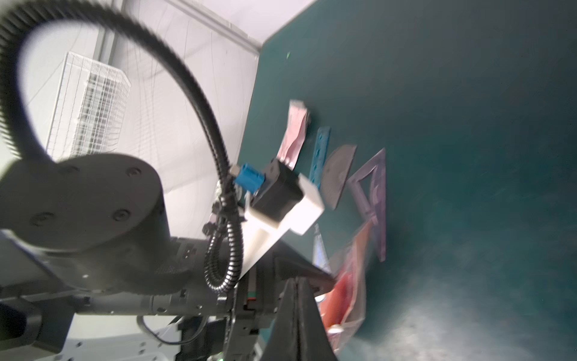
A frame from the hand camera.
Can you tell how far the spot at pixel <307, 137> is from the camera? 414 millimeters
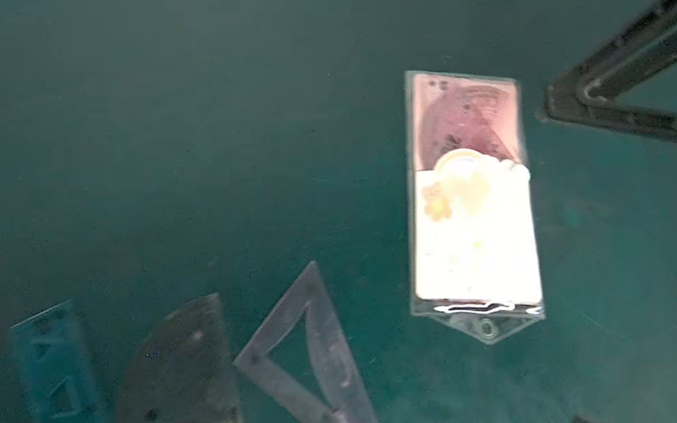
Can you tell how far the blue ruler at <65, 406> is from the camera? 247 millimeters
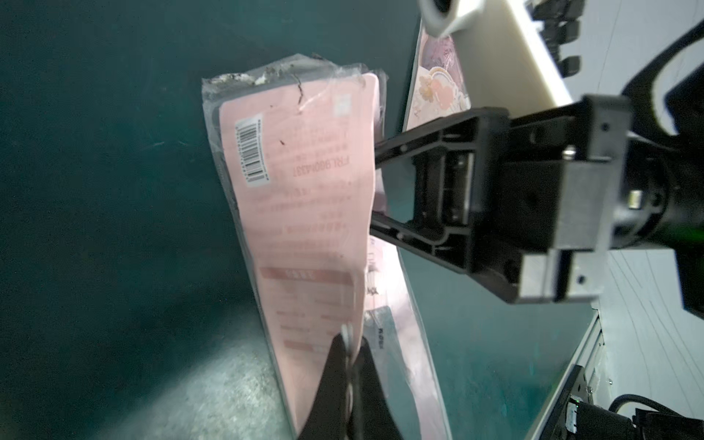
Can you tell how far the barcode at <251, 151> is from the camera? 101 millimeters
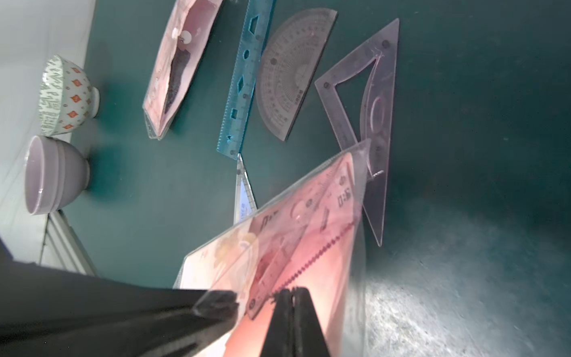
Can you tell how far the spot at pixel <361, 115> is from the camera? 183 millimeters
